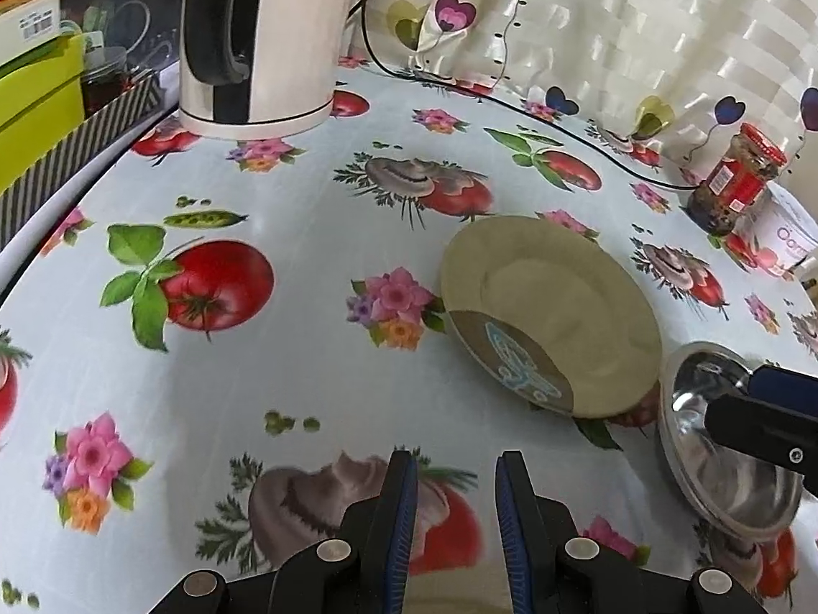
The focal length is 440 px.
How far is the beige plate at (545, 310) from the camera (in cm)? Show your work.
Actual size ≈ 14.6 cm
Opposite edges: (460, 231), (641, 398)
Apparent size = sqrt((641 - 460)^2 + (398 - 231)^2) = 246 px
Depth = focal length * actual size / apparent size = 440 * 14.6 / 246 = 26.1 cm
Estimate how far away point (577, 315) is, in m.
0.274
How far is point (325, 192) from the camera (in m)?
0.281
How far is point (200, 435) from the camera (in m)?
0.172
